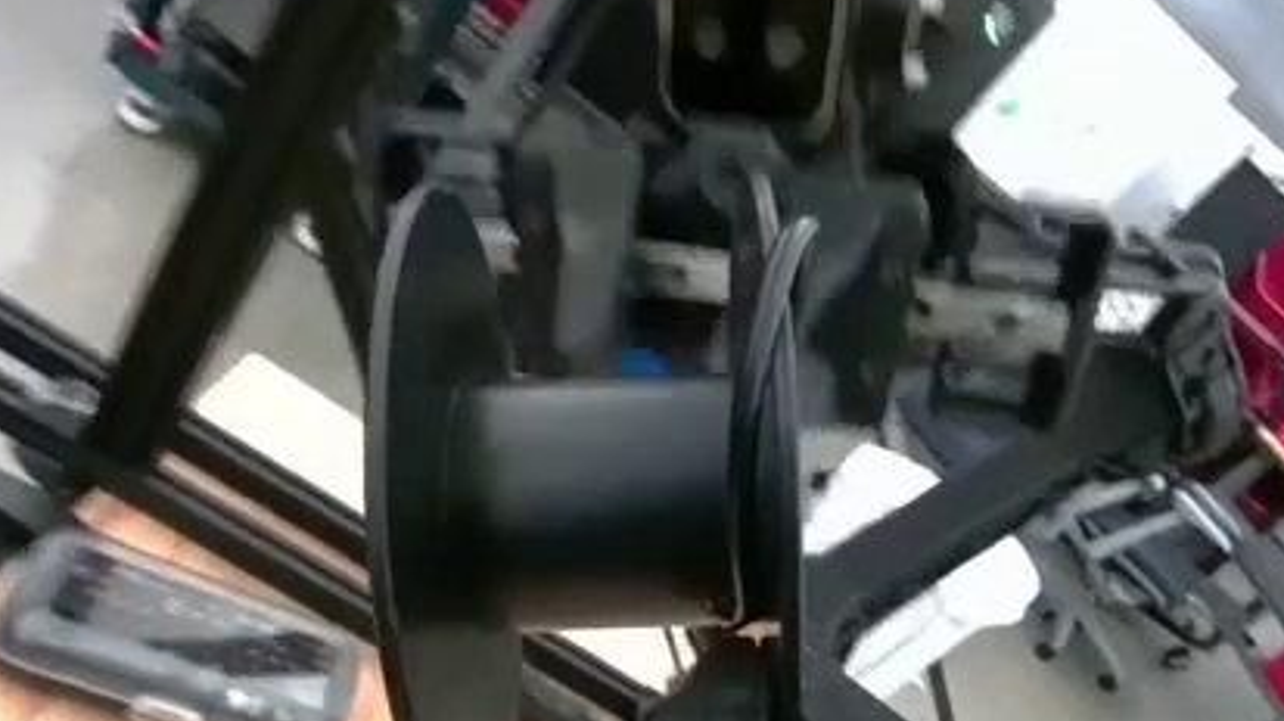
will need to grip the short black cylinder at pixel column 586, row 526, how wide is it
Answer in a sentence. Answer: To grasp the short black cylinder at pixel column 586, row 526, the gripper must open about 0.032 m.
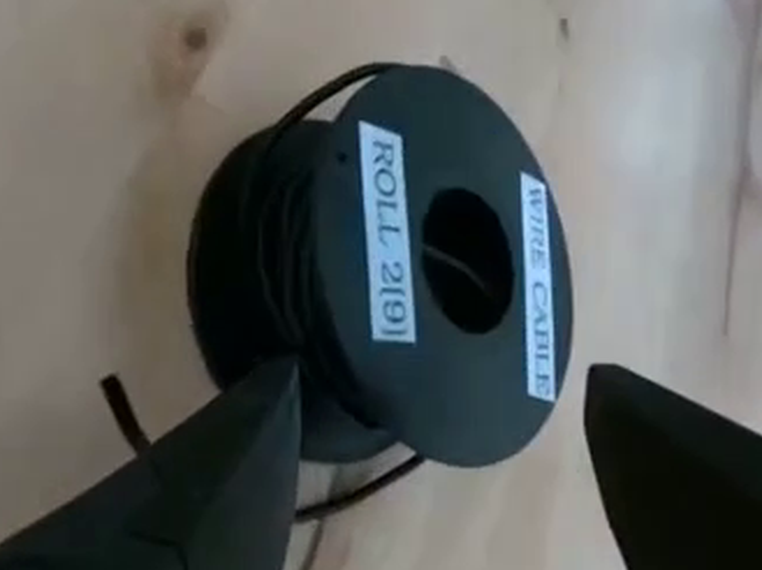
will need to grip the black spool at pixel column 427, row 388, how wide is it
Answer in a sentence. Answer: To grasp the black spool at pixel column 427, row 388, the gripper must open about 0.069 m.
